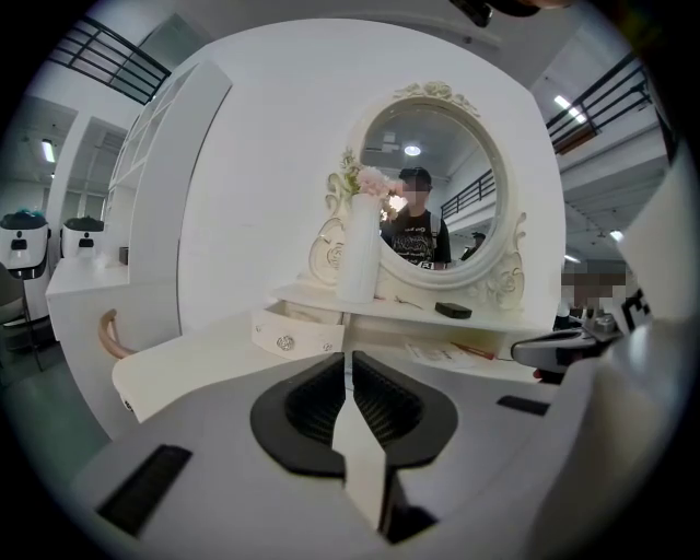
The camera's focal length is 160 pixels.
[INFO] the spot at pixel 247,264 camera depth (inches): 19.4
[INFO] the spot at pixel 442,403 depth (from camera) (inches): 1.9
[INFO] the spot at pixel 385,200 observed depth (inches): 13.5
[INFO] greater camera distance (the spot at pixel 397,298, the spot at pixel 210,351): spot at pixel 397,298
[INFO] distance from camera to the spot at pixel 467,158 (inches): 15.3
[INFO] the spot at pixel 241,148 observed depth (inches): 18.8
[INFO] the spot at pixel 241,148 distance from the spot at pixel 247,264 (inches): 18.5
